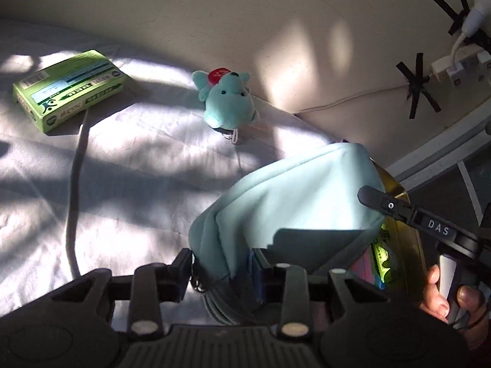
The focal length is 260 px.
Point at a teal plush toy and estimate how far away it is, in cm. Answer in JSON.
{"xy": [228, 100], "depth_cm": 33.3}
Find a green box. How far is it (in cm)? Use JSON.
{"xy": [71, 88], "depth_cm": 22.6}
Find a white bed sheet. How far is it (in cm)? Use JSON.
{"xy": [124, 166], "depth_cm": 25.4}
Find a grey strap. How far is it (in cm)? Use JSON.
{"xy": [75, 194], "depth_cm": 21.3}
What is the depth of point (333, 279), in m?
0.084
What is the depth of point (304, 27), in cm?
34.5
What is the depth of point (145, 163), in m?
0.269
